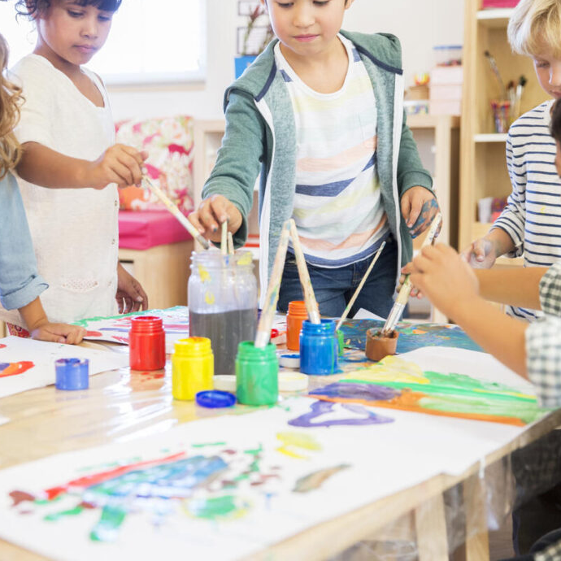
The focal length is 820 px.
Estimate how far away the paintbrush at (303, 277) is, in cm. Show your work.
Edge pixels: (290, 220), (316, 323)
Real size parallel to the image plane ≈ 14.6 cm
Size in the image = √((316 − 290)² + (323 − 220)²) = 106 px
Depth = focal length × real size ÷ size in the image = 820 × 14.6 ÷ 106 = 112.9 cm
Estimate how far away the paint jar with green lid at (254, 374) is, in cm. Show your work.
Edge pixels: (252, 341), (252, 406)
Real size parallel to the image plane ≈ 7.4 cm
Size in the image = 406 − 341 = 65 px
Depth = focal length × real size ÷ size in the image = 820 × 7.4 ÷ 65 = 93.4 cm
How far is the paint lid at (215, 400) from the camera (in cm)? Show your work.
Edge pixels: (194, 398), (236, 399)
Real size parallel to the image plane ≈ 4.7 cm
Size in the image = √((236 − 194)² + (399 − 398)²) = 42 px
Depth = focal length × real size ÷ size in the image = 820 × 4.7 ÷ 42 = 91.8 cm
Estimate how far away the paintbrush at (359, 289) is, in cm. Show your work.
Edge pixels: (385, 241), (335, 330)
Real size parallel to the image plane ≈ 16.8 cm
Size in the image = √((385 − 335)² + (330 − 241)²) = 102 px
Depth = focal length × real size ÷ size in the image = 820 × 16.8 ÷ 102 = 135.1 cm
